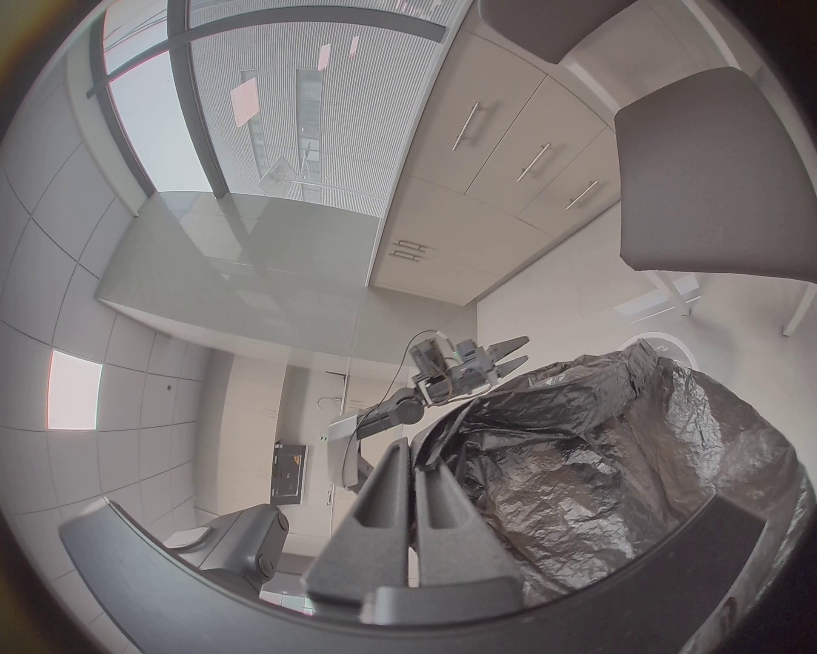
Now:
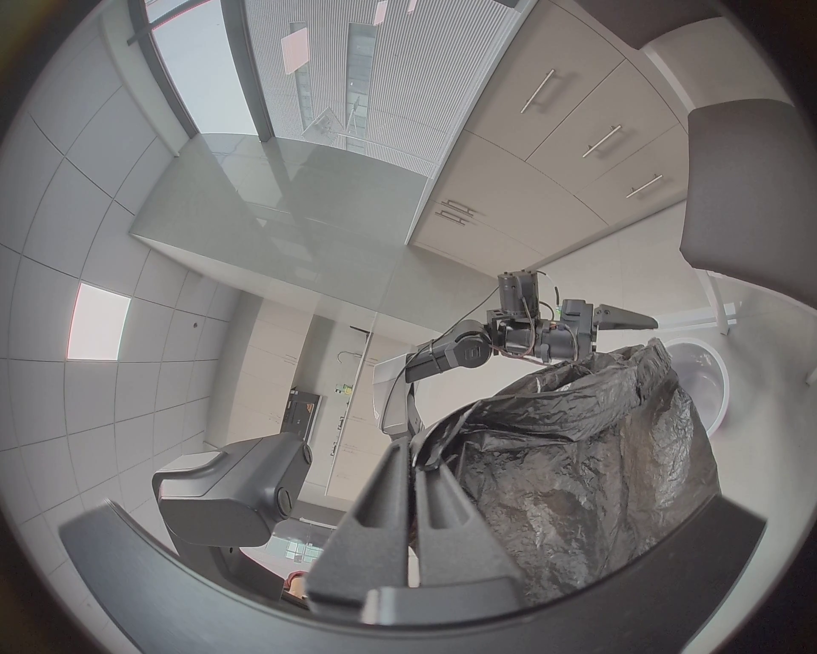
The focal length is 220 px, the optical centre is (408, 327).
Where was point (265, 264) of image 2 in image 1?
[231, 322]
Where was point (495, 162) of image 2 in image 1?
[437, 199]
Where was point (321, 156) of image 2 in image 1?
[276, 208]
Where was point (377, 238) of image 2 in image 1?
[338, 283]
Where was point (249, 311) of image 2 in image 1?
[222, 368]
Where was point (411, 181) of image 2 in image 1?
[364, 223]
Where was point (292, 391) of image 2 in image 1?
[277, 445]
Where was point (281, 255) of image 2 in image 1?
[246, 312]
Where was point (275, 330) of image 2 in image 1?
[250, 385]
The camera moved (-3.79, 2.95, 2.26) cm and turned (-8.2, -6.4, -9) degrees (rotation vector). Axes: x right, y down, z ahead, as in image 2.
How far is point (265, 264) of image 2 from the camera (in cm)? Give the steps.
Match in image 1: (231, 322)
Lens distortion: too large to triangulate
Depth ≈ 108.5 cm
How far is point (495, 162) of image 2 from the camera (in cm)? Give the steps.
Match in image 1: (437, 199)
Lens distortion: too large to triangulate
Depth ≈ 59.6 cm
